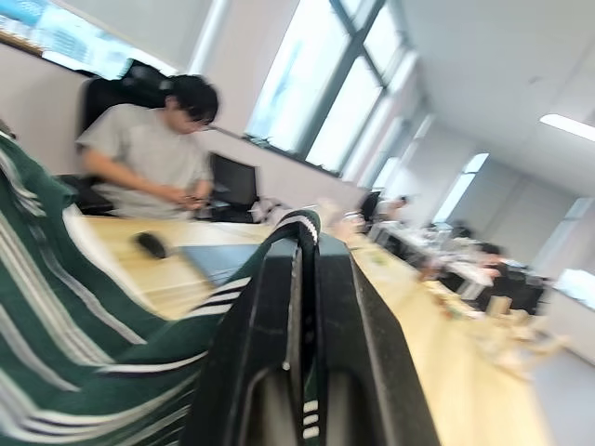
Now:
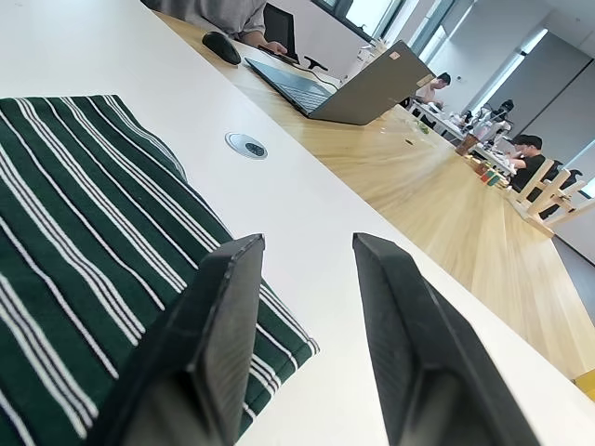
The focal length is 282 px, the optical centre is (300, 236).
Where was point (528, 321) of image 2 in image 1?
out of view
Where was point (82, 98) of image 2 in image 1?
out of view
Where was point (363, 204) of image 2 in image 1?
out of view
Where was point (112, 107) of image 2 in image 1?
out of view
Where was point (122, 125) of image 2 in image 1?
out of view
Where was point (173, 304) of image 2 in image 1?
on the gripper
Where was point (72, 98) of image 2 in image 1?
out of view
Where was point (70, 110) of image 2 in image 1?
out of view
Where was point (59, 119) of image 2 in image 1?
out of view
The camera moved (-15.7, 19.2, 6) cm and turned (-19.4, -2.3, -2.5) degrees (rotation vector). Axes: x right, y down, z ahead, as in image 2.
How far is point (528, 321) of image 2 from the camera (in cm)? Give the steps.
Match in image 1: out of view, so can't triangulate
Depth ≈ 41.7 cm
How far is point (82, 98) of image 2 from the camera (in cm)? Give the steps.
Match in image 1: out of view, so can't triangulate
Depth ≈ 27.4 cm
